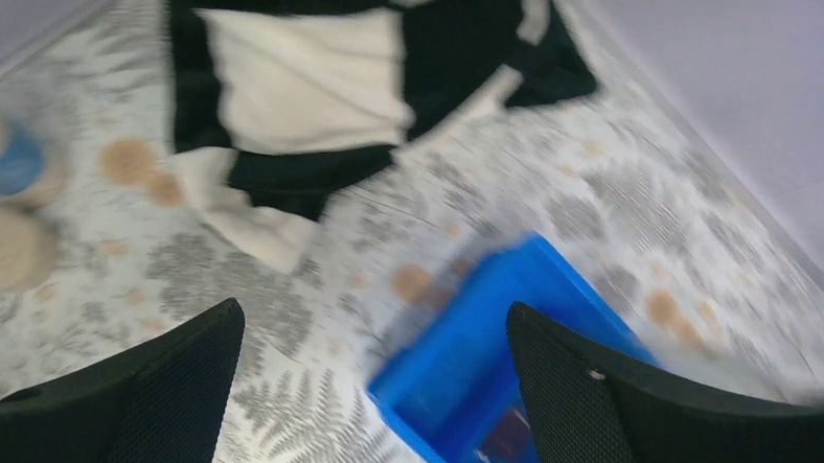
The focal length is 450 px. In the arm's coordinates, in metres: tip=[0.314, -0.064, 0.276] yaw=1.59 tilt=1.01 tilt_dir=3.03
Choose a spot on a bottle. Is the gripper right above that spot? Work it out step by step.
Bottle: pixel (3, 167)
Spot straight below the gripper: (319, 311)
Error right in the image ≈ -0.224 m
Error up in the image ≈ 0.096 m
Image right, in the arm's axes = (cos(yaw), sin(yaw)) = (cos(1.59), sin(1.59)) = (-0.019, 1.000)
Image up, in the arm's axes = (-sin(yaw), cos(yaw)) = (-1.000, -0.019)
Move = error right × image right + error up × image up = -0.224 × (-0.019, 1.000) + 0.096 × (-1.000, -0.019) = (-0.092, -0.226) m
Goal = tip + move = (0.314, -0.064) + (-0.092, -0.226) = (0.222, -0.290) m
Distance to move = √((-0.092)² + (-0.226)²) = 0.244 m
Lined up (within 0.02 m)? 0.244 ≥ 0.02, so no
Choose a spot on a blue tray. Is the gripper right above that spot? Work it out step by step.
Blue tray: pixel (443, 391)
Spot straight below the gripper: (319, 311)
Error right in the image ≈ 0.119 m
Error up in the image ≈ -0.075 m
Image right, in the arm's axes = (cos(yaw), sin(yaw)) = (cos(1.59), sin(1.59)) = (-0.019, 1.000)
Image up, in the arm's axes = (-sin(yaw), cos(yaw)) = (-1.000, -0.019)
Move = error right × image right + error up × image up = 0.119 × (-0.019, 1.000) + (-0.075) × (-1.000, -0.019) = (0.073, 0.120) m
Goal = tip + move = (0.314, -0.064) + (0.073, 0.120) = (0.387, 0.056) m
Distance to move = √(0.073² + 0.120²) = 0.140 m
Lined up (within 0.02 m)? 0.140 ≥ 0.02, so no
